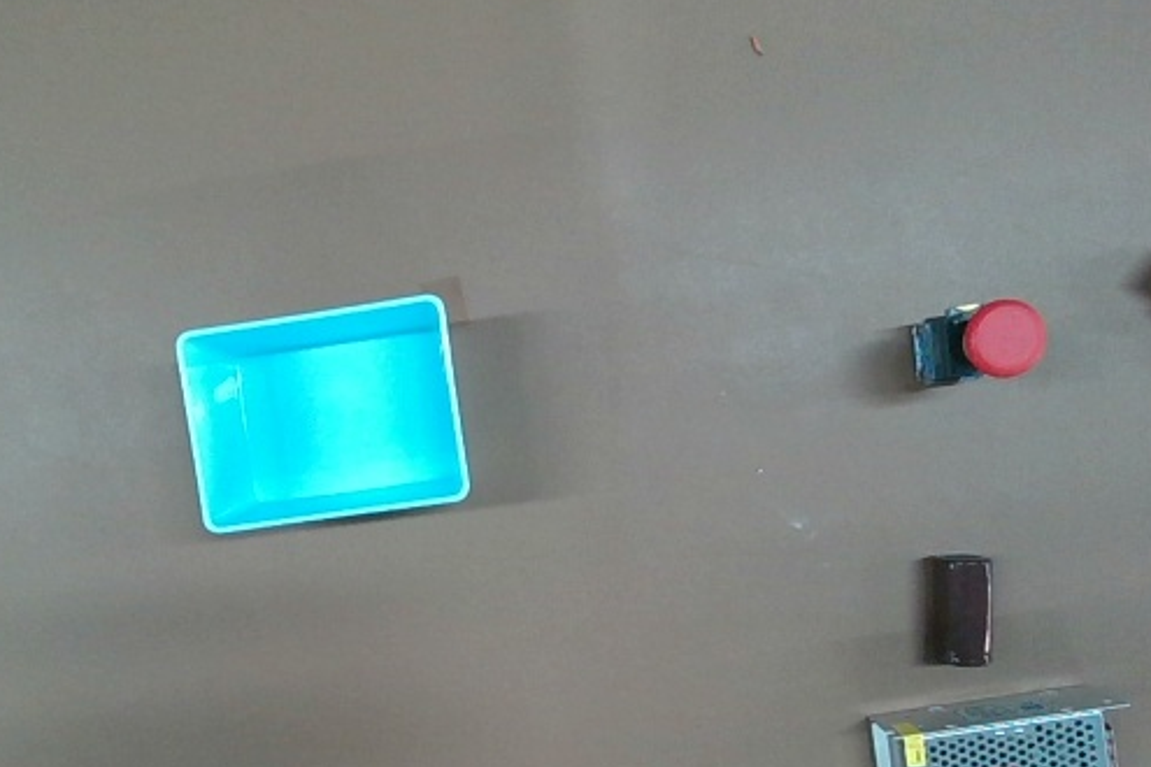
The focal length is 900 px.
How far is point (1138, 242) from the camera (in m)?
0.508
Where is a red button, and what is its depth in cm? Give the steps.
Position in the image: (1005, 333)
Edge pixels: (976, 367), (1034, 309)
Size in the image = √((1034 − 976)² + (367 − 309)²) = 82 px
True size ≈ 3.9 cm
Depth = focal length × true size ÷ size in the image = 900 × 3.9 ÷ 82 = 42.8 cm
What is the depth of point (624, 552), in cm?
54.0
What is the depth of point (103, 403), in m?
0.552
